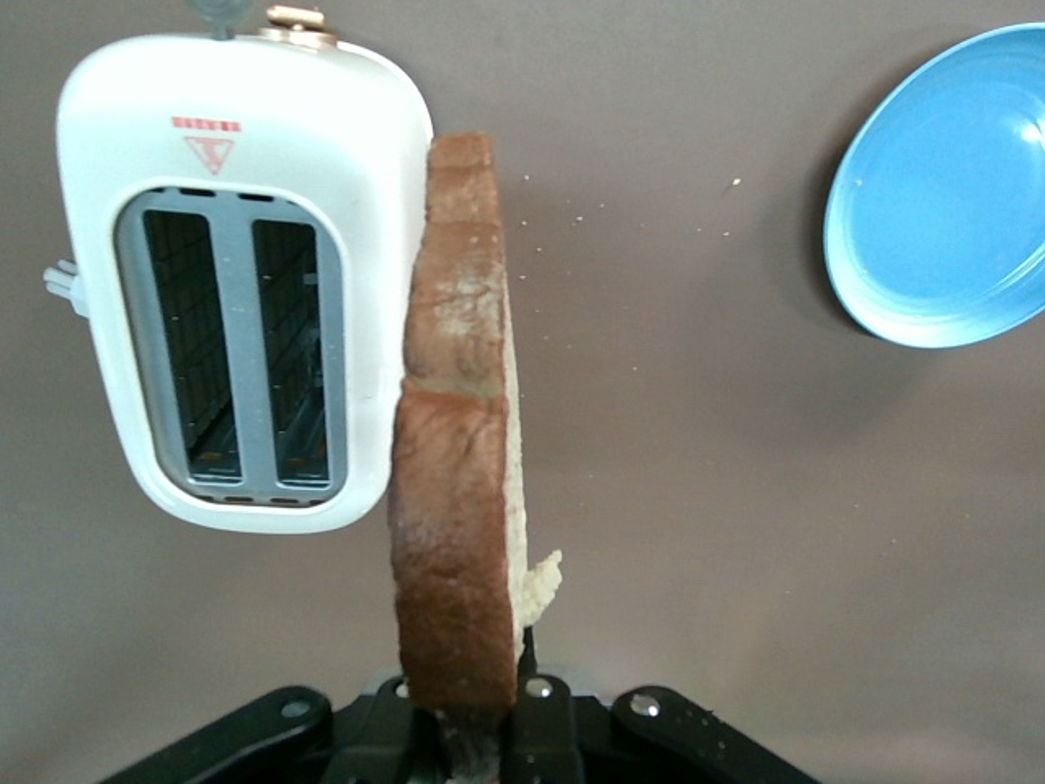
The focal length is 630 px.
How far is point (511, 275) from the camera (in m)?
0.428
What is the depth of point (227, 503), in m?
0.304
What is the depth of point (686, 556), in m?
0.557
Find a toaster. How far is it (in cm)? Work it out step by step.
Pixel: (229, 276)
Edges: (200, 524), (254, 34)
Span in the image = √((254 - 200)² + (524 - 34)²) = 493 px
True span ≈ 21.7 cm
Distance from the camera = focal length · true span / span in the image = 630 · 21.7 / 493 = 27.7 cm
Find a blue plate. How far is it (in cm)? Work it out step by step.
Pixel: (947, 213)
Edges: (933, 57), (933, 348)
Span in the image = 348 - 57 = 291 px
True span ≈ 18.9 cm
Distance from the camera = focal length · true span / span in the image = 630 · 18.9 / 291 = 40.9 cm
